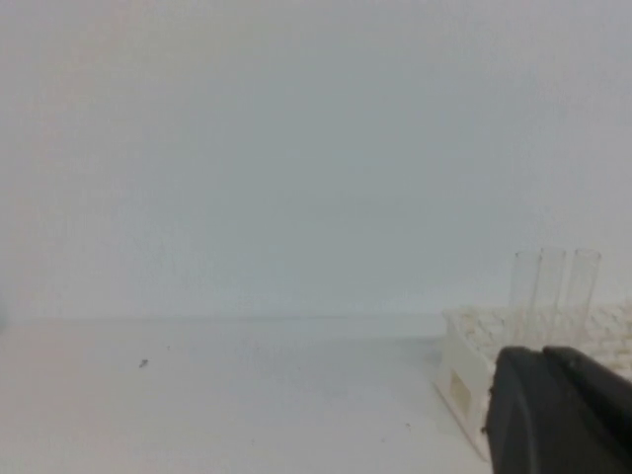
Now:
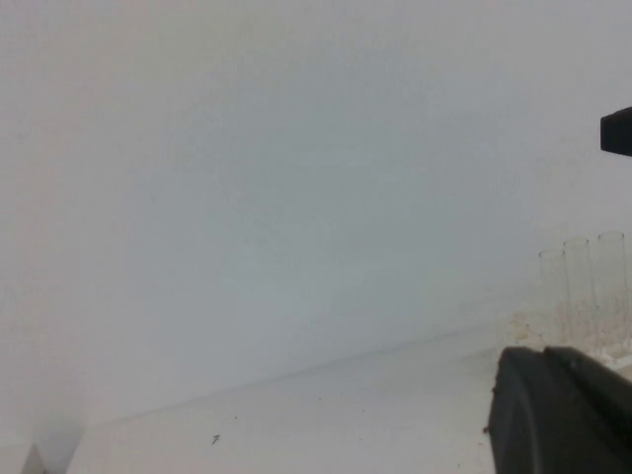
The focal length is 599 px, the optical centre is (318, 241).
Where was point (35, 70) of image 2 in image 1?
out of view
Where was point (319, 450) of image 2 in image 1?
[248, 397]
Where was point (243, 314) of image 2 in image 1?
[199, 247]
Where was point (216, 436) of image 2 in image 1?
[145, 361]
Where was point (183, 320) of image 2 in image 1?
[135, 238]
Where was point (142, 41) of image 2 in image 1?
out of view
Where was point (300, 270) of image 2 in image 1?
[268, 216]
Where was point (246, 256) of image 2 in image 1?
[217, 188]
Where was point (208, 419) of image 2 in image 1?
[139, 343]
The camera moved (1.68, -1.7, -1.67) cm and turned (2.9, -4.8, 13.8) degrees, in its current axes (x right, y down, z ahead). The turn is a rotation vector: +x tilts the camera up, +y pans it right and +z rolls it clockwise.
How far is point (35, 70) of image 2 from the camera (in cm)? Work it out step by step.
In image 1: out of view, so can't triangulate
Estimated depth ≈ 49.0 cm
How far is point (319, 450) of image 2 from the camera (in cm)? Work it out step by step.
In image 1: (248, 397)
Lens distortion: small
Corrected for the turn = (248, 397) rotated by (-2.9, 4.8, -13.8) degrees = (341, 435)
Parallax in x = 341 − 319 = 22 px
Pixels from centre = 341 − 318 = 23 px
Depth = (focal length × move right − pixels from centre × move ahead) / parallax = (599 × 1.68 − 23 × (-1.67)) / 22 = (1006.32 − (-38.41)) / 22 = 1044.73 / 22 = 47.5 cm
